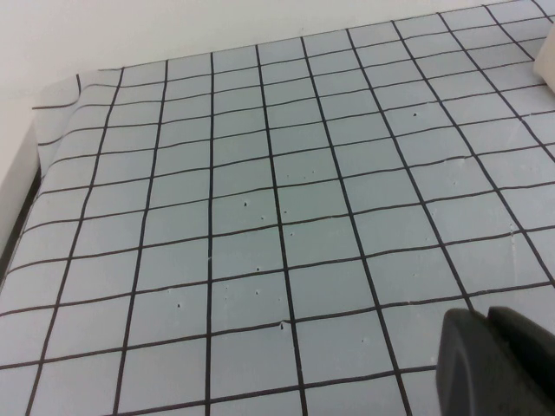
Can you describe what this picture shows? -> A pale surface crossed by a grid of dark lines, with part of a dark gripper in the bottom right corner and a light object partly in view at the top right.
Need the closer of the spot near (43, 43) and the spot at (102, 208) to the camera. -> Checking the spot near (43, 43) against the spot at (102, 208), the one with less depth is the spot at (102, 208).
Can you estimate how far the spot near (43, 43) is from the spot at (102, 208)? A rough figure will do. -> In the real scene, the spot at (102, 208) and the spot near (43, 43) are separated by 27 cm, point to point.
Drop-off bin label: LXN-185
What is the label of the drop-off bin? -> The drop-off bin's label is LXN-185.
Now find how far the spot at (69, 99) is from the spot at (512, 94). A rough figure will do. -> The actual distance between the spot at (512, 94) and the spot at (69, 99) is close to 44 cm.
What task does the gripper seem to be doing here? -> No clear task can be seen, as the gripper is just above a mostly empty surface.
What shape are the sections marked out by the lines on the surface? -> They are four-sided, like squares or rectangles.
